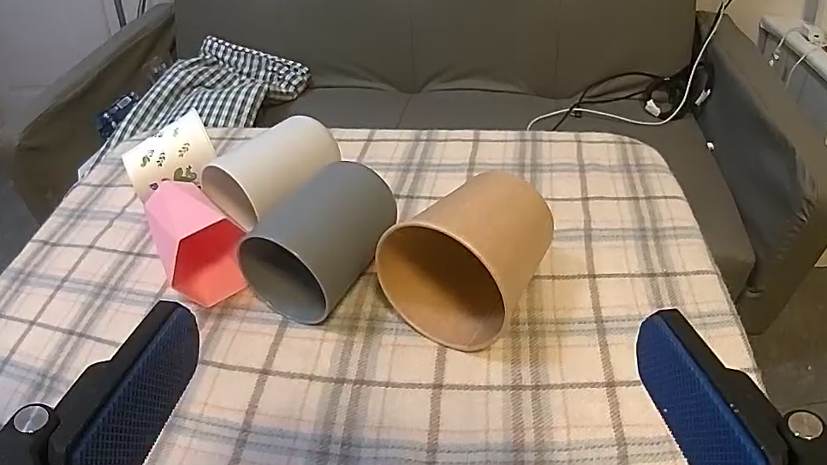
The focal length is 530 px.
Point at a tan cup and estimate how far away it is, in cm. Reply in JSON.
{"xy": [455, 266], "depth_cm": 35.4}
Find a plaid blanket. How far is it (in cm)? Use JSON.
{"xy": [351, 436], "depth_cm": 25.3}
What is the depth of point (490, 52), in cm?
103.2
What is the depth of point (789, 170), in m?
0.595
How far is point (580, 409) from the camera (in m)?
0.259
